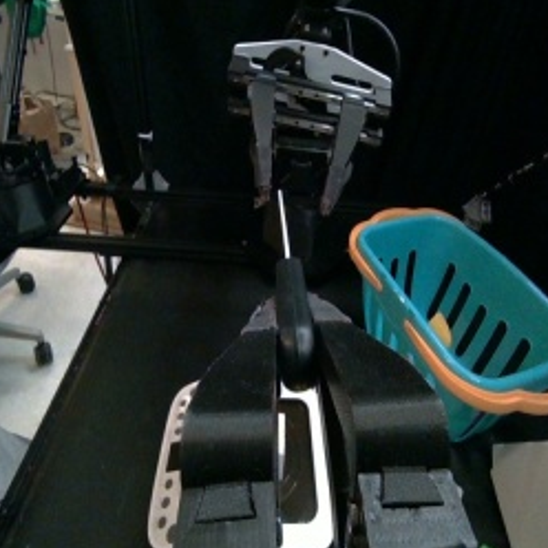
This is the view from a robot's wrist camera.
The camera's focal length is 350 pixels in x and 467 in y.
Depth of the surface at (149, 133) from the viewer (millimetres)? 634 mm
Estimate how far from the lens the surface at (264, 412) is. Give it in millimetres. 79 mm
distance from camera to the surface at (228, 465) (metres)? 0.071 m
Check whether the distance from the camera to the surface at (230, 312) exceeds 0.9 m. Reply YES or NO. NO
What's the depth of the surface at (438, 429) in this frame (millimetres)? 74 mm
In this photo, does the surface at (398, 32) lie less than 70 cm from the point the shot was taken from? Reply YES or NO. YES
